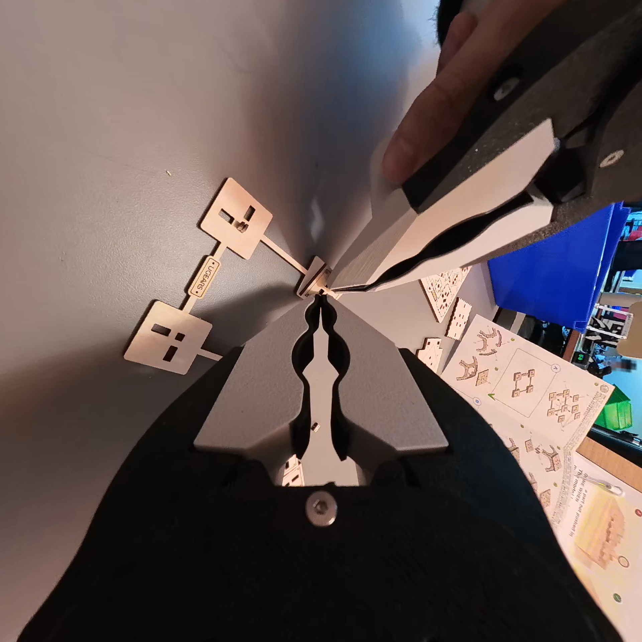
Which of these two is further from the camera: the spot at (323, 475), the spot at (393, 605)?
The spot at (323, 475).
How far from the camera would you say the spot at (372, 158) is? Answer in inches.
5.2 inches.
Depth to the spot at (524, 66), please. Answer in inches.
2.6 inches.
Distance of the spot at (499, 448) from the lens? Answer in inches.
2.5 inches.
quick check: the spot at (543, 346) or the spot at (55, 337) closer to cam?
The spot at (55, 337).
What is the direct line distance between the spot at (372, 158) and the spot at (524, 66)? Answer in inches.
2.8 inches.
